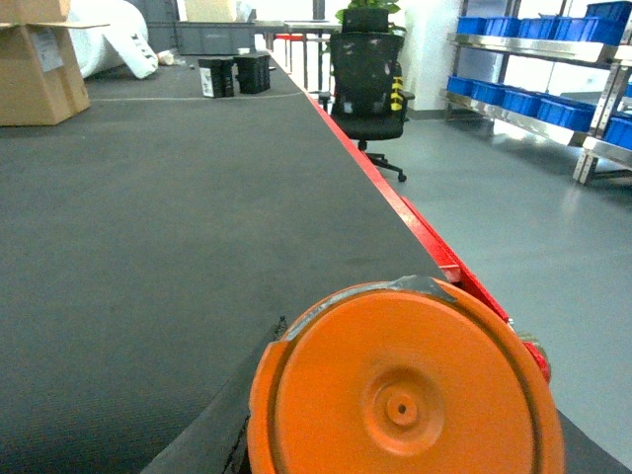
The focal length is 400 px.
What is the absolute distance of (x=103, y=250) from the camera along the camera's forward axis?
544 millimetres

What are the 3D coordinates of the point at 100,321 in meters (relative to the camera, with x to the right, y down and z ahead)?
(-0.236, 0.080, 0.419)

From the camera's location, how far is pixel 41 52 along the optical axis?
3.443 ft

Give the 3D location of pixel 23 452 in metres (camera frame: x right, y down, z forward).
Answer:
(-0.235, 0.162, 0.312)

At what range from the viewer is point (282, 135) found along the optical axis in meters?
1.056

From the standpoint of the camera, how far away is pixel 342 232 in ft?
1.963

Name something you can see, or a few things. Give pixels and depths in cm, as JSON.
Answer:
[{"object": "orange cap", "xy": [405, 390], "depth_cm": 6.3}]

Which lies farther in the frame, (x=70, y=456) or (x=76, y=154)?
(x=76, y=154)

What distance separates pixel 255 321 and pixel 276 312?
2.5 centimetres

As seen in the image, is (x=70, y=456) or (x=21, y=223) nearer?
(x=70, y=456)

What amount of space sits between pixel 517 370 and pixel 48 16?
57.03 inches

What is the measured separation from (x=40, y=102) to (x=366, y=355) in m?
1.326

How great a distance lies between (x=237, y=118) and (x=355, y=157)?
49.4 centimetres

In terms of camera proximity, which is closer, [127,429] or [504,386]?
[504,386]

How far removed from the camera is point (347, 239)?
1.901ft

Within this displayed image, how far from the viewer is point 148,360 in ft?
1.235

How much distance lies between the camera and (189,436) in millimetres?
66

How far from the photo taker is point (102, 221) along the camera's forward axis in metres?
0.621
